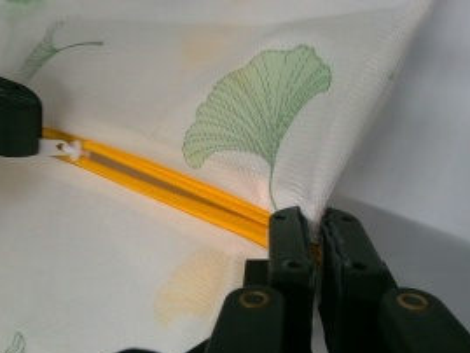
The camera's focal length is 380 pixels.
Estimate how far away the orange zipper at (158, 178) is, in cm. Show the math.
True span ≈ 1.3 cm
Endpoints: (151, 197), (164, 166)
Span in the image = √((164 - 151)² + (197 - 166)²) = 34 px
Distance from the camera = focal length · true span / span in the image = 380 · 1.3 / 34 = 14.5 cm
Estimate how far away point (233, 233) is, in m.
0.115
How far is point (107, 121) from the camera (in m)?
0.168
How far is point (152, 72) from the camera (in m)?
0.164
